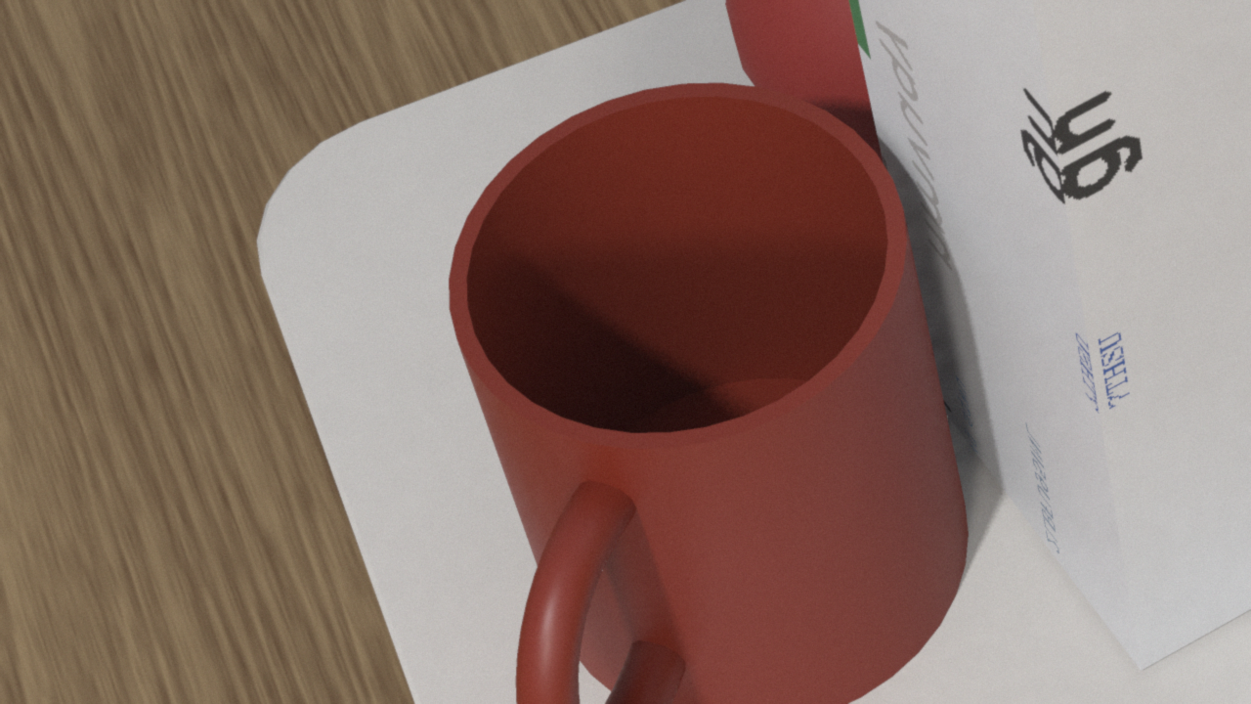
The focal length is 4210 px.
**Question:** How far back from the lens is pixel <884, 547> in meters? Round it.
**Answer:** 0.69 m

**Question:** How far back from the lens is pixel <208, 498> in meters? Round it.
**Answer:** 1.17 m

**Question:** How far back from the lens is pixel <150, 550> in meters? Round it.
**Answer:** 1.16 m

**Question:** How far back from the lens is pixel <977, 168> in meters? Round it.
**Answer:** 0.64 m

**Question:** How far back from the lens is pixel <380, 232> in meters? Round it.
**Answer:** 0.80 m

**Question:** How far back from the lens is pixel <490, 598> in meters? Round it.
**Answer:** 0.74 m

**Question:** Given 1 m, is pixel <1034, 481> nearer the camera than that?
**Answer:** yes

